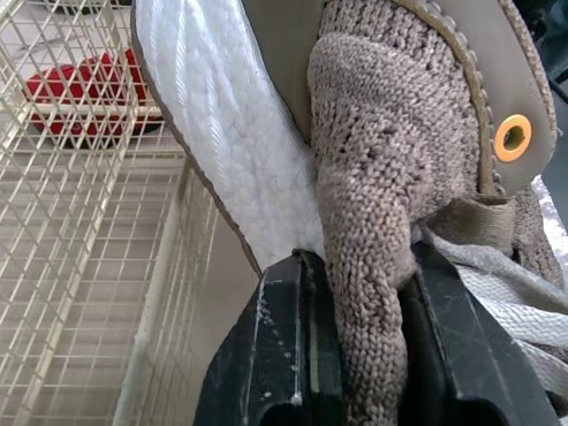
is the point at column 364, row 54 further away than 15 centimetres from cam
No.

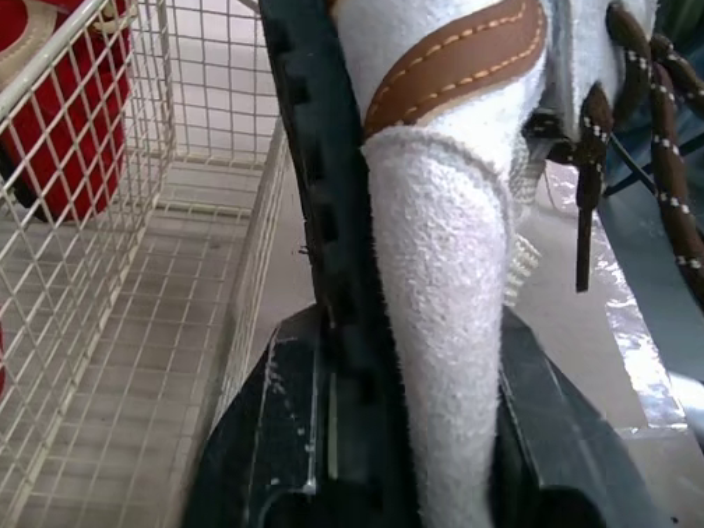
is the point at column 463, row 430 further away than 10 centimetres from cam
No.

